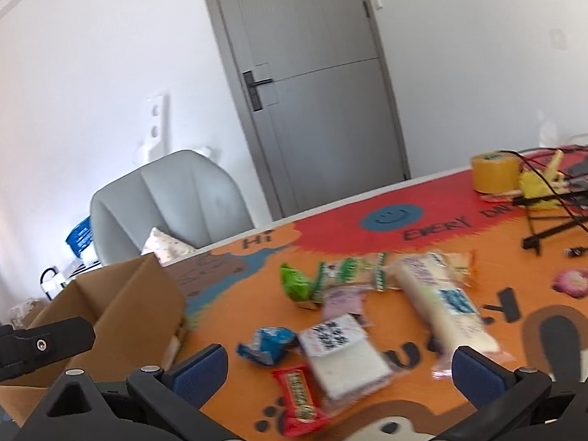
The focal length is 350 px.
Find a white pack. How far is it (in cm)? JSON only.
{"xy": [346, 361], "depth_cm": 25.7}
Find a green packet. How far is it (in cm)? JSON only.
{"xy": [295, 282], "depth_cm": 36.9}
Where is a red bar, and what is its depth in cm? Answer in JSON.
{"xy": [300, 399], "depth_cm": 24.5}
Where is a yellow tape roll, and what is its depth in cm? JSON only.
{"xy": [493, 172], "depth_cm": 49.2}
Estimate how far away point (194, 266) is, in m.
0.557
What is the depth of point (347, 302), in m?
0.328
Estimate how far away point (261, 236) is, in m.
0.592
